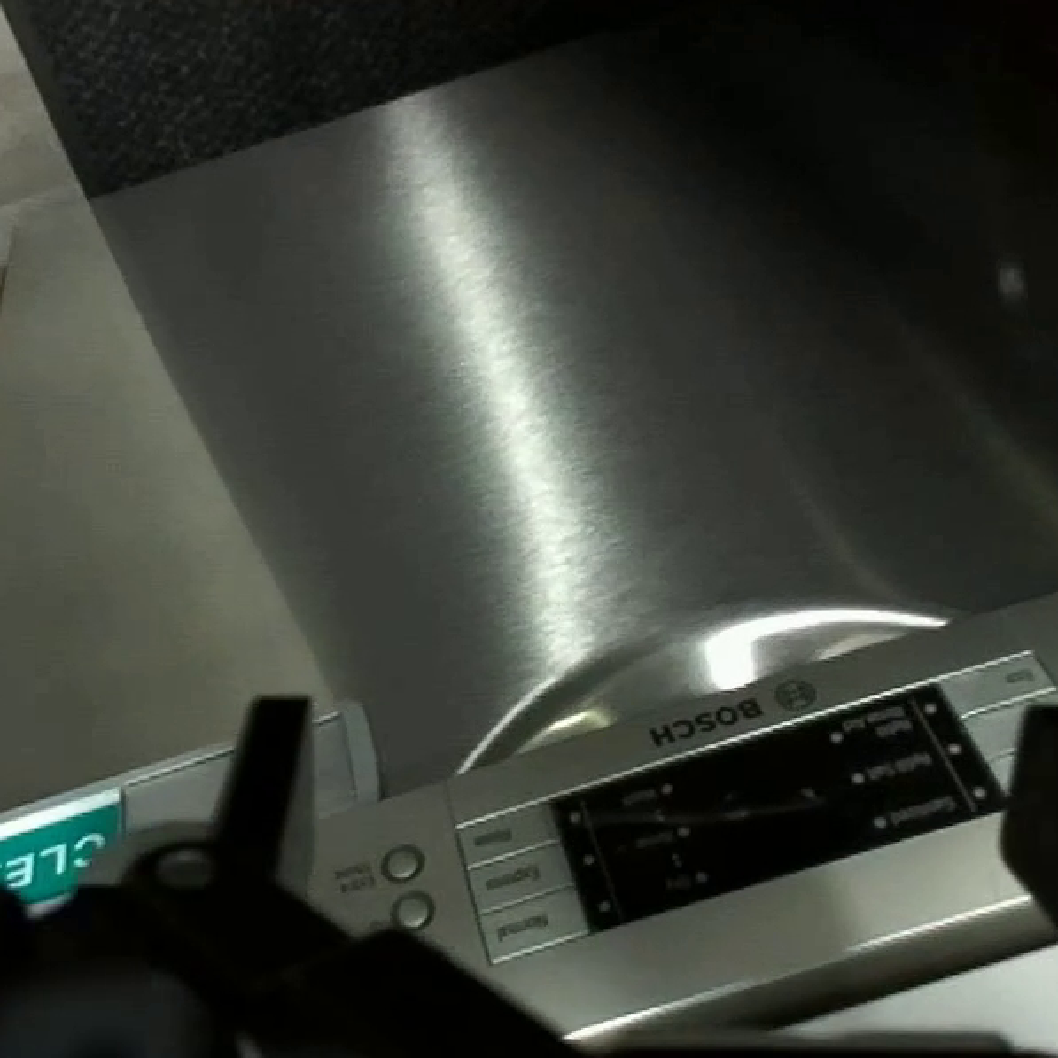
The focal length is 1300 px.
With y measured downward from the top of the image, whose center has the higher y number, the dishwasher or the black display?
the black display
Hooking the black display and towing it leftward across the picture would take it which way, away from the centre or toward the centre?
toward the centre
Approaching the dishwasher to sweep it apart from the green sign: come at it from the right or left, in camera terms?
left
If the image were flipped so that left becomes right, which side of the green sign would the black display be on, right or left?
left
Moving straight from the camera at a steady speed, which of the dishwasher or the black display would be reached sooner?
the black display
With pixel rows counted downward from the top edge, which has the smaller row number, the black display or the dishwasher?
the dishwasher
